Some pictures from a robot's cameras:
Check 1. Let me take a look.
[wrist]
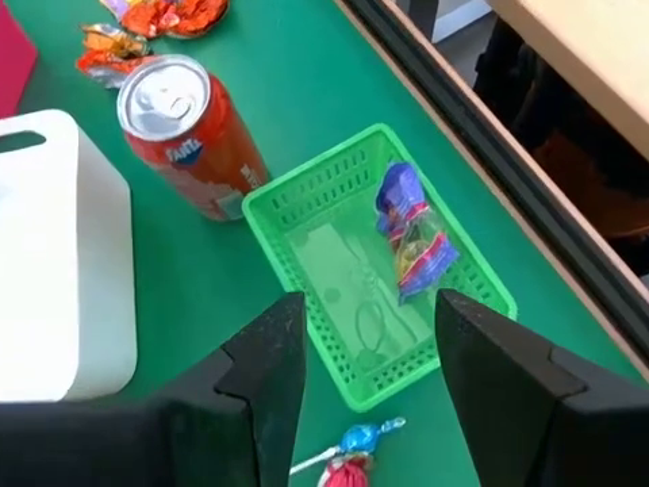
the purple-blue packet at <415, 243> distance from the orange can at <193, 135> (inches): 6
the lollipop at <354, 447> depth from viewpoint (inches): 11
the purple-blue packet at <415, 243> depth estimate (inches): 11
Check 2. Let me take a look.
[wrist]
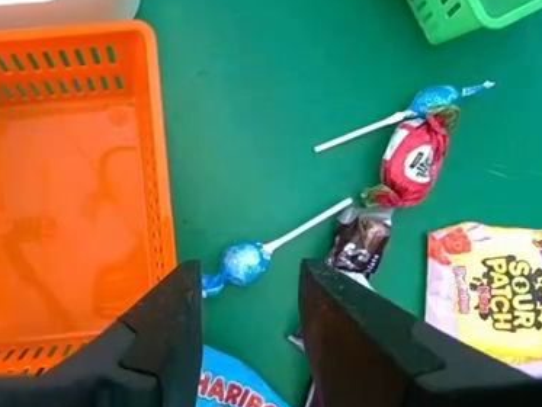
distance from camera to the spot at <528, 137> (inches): 11
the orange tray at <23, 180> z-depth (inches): 9
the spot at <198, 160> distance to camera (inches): 10
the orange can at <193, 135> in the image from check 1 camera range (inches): 9
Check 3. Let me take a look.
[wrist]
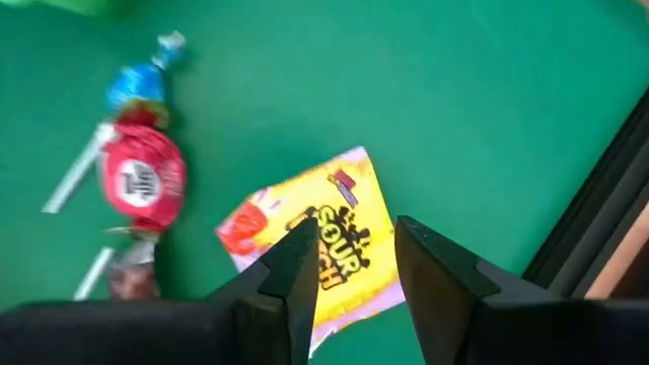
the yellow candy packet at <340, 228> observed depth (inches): 6
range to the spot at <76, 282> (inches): 6
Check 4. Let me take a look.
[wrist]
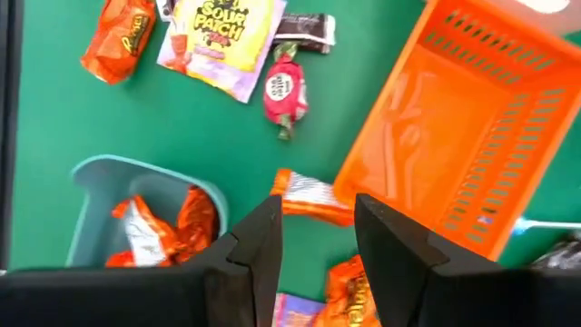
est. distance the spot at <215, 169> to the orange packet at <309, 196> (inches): 3
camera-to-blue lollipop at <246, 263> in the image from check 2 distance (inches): 9
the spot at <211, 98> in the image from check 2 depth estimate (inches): 10
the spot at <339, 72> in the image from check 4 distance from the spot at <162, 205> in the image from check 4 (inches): 7
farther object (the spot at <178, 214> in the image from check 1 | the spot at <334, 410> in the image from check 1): spot at <178, 214> in the image from check 1
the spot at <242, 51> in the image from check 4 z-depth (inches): 9
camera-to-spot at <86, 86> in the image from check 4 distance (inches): 9
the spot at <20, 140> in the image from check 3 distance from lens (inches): 6
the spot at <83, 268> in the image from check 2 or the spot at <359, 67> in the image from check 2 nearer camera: spot at <83, 268> in the image from check 2
